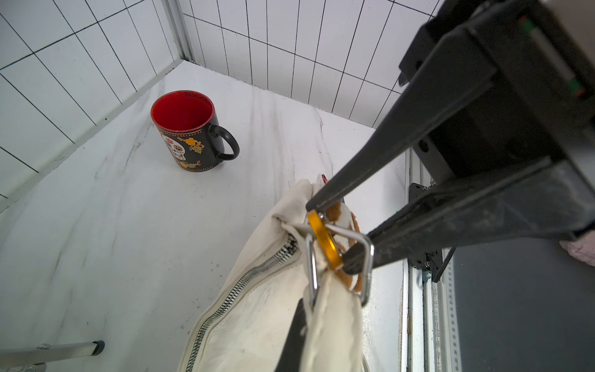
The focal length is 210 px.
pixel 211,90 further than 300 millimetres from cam Yes
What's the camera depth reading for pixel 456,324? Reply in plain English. Somewhere near 380 millimetres.
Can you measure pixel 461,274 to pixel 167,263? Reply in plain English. Straight line: 553 millimetres.
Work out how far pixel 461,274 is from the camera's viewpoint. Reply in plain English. Close to 428 millimetres.
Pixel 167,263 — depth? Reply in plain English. It's about 343 millimetres away.
